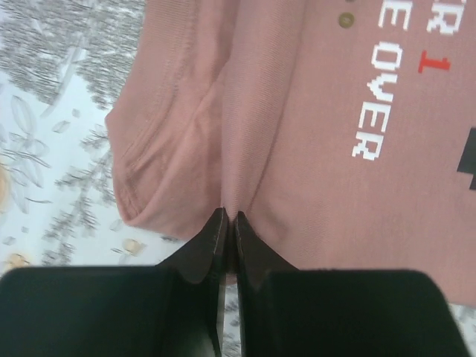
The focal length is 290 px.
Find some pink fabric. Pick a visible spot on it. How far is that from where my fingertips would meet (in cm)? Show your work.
Where the fingertips would meet: pixel (229, 216), depth ≈ 14.9 cm
Pink fabric: pixel (243, 100), depth ≈ 13.1 cm
Ahead = object depth − fingertip depth = 13.1 − 14.9 = -1.8 cm
Right of the fingertips ≈ 0.7 cm
Down from the fingertips ≈ -5.4 cm
Distance = √(ahead² + right² + down²) = √((-1.8)² + 0.7² + (-5.4)²) = 5.7 cm
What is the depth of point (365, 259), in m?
0.155
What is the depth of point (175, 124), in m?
0.151
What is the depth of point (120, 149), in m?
0.155
